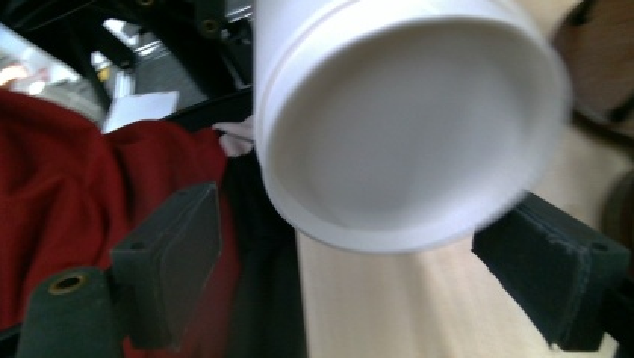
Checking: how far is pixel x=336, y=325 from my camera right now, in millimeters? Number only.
185
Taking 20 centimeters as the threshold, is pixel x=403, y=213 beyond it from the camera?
no
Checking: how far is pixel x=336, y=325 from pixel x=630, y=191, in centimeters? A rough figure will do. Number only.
16
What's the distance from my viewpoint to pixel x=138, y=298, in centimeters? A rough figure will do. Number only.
8
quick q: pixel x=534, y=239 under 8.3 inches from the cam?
yes
